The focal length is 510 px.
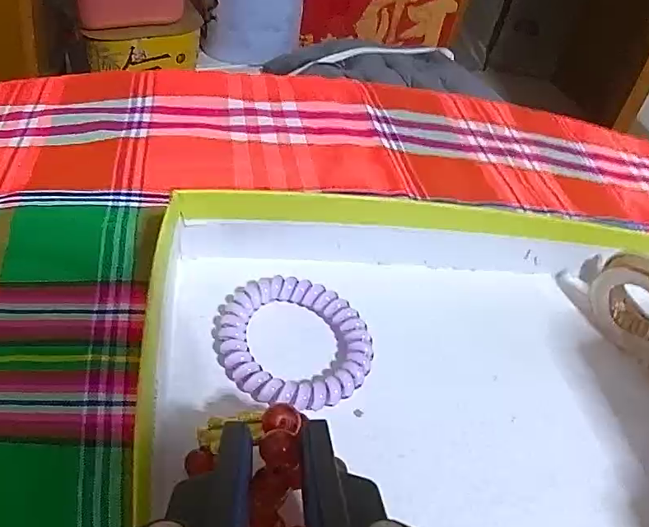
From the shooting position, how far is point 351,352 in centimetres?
17.5

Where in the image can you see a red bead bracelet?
[274, 469]

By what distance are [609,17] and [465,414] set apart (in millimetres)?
1994

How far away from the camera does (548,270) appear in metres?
0.229

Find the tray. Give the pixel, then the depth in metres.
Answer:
(369, 210), 0.194 metres

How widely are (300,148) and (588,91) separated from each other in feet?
6.298

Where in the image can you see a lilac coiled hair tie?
[292,344]

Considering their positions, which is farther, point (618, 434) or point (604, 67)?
point (604, 67)

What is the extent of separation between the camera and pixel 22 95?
0.258m

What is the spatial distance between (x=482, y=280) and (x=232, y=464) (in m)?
0.153

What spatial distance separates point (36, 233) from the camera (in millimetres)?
189

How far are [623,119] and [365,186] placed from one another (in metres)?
1.118

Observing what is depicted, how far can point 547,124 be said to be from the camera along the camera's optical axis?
0.355 meters

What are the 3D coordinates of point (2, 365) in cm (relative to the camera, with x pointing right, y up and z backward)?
(-11.1, -3.4, -14.7)

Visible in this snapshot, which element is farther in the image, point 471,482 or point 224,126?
point 224,126

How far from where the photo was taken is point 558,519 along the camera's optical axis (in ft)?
0.488

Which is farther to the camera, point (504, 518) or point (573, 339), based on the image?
point (573, 339)

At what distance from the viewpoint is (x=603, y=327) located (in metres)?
0.212

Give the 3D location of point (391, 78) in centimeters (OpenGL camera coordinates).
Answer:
(11.7, 31.3, -81.3)

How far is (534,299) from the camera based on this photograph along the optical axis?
0.718 ft
